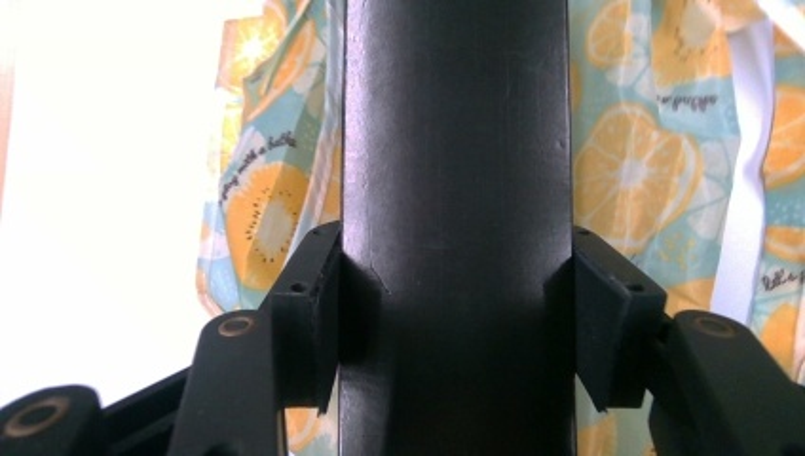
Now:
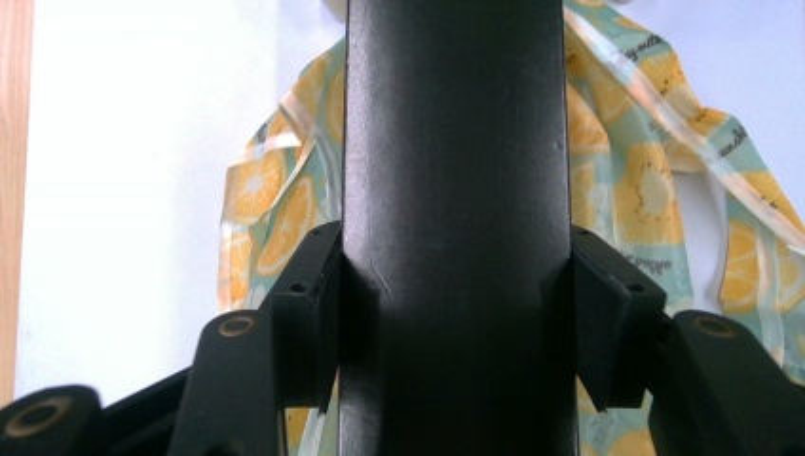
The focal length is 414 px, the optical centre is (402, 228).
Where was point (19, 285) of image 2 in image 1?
[4, 180]
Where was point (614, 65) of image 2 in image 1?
out of view
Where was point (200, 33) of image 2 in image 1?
out of view
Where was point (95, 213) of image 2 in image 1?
[87, 103]
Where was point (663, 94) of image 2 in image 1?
out of view
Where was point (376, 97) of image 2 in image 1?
moved
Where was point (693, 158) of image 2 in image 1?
[742, 1]
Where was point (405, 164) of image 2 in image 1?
moved
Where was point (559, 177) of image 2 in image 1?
moved
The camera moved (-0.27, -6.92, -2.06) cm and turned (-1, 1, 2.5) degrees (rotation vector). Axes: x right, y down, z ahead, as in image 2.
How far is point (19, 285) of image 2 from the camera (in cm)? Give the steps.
Match in image 1: (4, 180)
Lens distortion: small
With the camera's turn undone = (4, 180) rotated by (1, -1, -2.5) degrees = (-13, 190)
Disparity in y = 190 - 285 = -95 px
Pixels from centre = 190 - 228 = -38 px
Depth = (focal length * move down - pixels from centre * move ahead) / disparity = (414 * (-6.92) - (-38) * (-2.06)) / (-95) = (-2864.88 - 78.28) / (-95) = -2943.16 / (-95) = 31.0 cm
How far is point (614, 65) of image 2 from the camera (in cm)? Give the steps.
Match in image 1: out of view, so can't triangulate
Depth ~ 17.6 cm
